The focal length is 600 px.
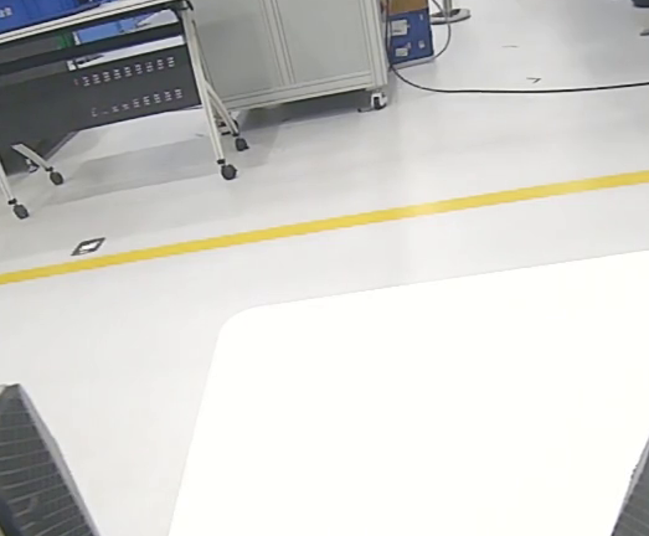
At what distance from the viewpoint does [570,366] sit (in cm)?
39.2

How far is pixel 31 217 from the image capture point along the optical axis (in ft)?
9.92

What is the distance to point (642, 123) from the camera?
2432 mm

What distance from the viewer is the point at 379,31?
10.354ft

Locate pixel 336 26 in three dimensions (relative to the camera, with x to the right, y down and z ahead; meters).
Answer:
(0.066, -1.129, 3.141)

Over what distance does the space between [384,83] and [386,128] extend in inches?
16.01

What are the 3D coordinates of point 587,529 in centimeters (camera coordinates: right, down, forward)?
(14.1, 13.6, 28.7)

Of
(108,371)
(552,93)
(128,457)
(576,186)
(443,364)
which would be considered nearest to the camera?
(443,364)

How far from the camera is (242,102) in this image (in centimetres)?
332.5

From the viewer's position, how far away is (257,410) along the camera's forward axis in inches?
16.51

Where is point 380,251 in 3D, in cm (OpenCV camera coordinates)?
(18.8, -5.3, 204.3)

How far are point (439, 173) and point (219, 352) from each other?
6.774 ft

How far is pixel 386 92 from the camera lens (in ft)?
11.16

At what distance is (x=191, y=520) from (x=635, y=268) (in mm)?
387

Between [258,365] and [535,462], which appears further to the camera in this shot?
[258,365]

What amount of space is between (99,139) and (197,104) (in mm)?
1121

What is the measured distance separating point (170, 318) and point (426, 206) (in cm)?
98.3

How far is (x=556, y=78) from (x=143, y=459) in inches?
102.50

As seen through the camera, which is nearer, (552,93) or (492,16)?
(552,93)

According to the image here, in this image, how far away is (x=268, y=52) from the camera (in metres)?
3.20

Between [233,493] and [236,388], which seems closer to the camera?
[233,493]

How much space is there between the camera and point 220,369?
466mm

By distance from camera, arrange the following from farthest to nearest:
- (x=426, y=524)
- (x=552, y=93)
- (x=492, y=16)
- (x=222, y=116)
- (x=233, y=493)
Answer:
(x=492, y=16) > (x=222, y=116) > (x=552, y=93) > (x=233, y=493) > (x=426, y=524)
